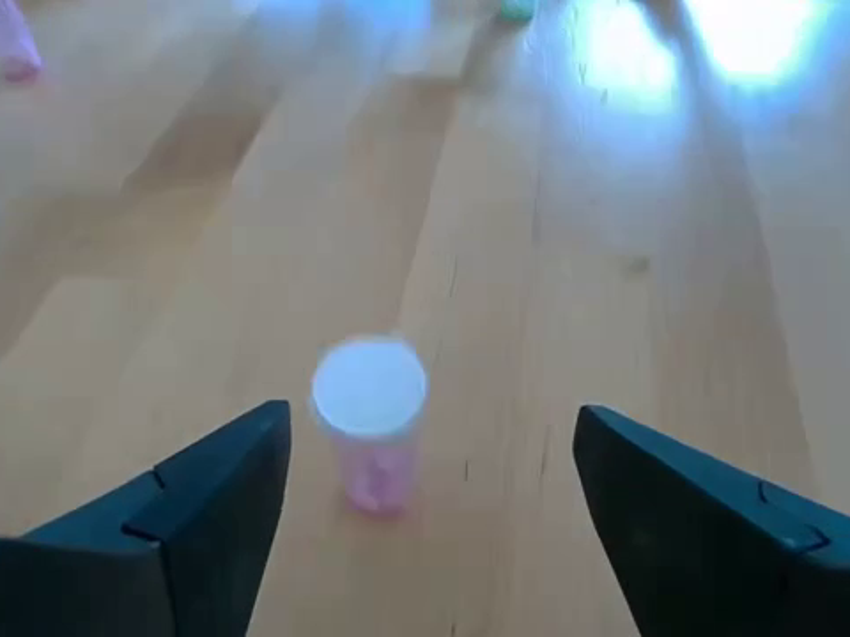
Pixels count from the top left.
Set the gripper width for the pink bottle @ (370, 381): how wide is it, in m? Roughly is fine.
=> 0.02 meters
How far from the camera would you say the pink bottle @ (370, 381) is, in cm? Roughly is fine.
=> 13 centimeters
